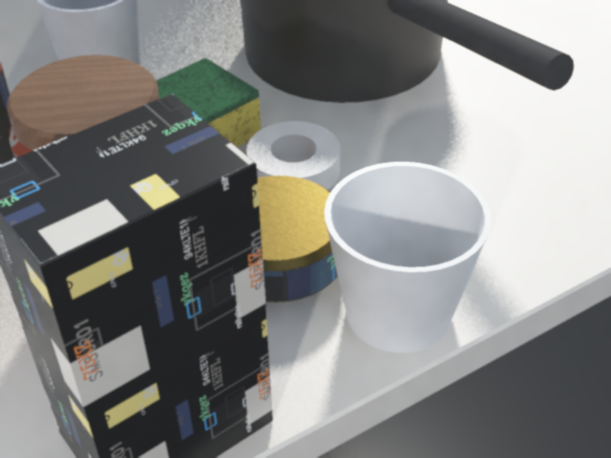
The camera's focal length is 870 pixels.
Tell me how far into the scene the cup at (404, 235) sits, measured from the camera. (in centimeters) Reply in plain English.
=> In this image, the depth of the cup at (404, 235) is roughly 51.2 cm.
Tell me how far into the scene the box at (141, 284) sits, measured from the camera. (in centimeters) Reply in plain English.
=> In this image, the depth of the box at (141, 284) is roughly 33.4 cm.
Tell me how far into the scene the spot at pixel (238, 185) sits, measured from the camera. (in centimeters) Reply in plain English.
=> In this image, the depth of the spot at pixel (238, 185) is roughly 33.8 cm.
